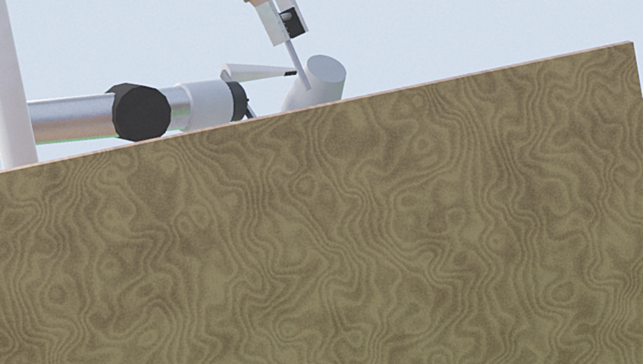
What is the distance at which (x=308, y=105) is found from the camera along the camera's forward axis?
11.115ft

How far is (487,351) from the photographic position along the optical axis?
258.5cm

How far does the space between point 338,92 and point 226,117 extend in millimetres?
178

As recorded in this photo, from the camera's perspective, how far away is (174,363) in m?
2.533

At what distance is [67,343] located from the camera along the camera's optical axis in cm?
251.2

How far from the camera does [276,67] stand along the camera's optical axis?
11.209 ft

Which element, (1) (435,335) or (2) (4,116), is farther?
(2) (4,116)

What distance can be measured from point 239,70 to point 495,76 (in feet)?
2.895

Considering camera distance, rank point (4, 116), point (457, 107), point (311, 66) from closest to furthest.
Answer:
point (457, 107) → point (4, 116) → point (311, 66)

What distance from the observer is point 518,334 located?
2588mm

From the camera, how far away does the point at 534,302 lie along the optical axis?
258.6 cm

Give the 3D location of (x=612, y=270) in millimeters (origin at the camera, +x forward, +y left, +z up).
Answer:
(2596, -310, -94)

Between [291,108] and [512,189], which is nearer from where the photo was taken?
[512,189]

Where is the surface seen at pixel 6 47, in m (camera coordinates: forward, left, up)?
(2.852, 0.370, 0.158)

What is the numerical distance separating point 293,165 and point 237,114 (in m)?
0.804

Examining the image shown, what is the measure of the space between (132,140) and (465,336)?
78.6 centimetres

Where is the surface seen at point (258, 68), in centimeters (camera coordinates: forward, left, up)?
(339.9, 8.8, 15.8)

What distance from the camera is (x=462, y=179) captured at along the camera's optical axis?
255.6 centimetres

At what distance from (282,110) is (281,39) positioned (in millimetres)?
815

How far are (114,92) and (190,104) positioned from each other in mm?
104

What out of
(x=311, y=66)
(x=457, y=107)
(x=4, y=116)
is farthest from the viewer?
(x=311, y=66)

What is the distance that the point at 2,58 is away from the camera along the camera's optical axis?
285.0 cm

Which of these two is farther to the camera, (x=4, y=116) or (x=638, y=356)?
(x=4, y=116)
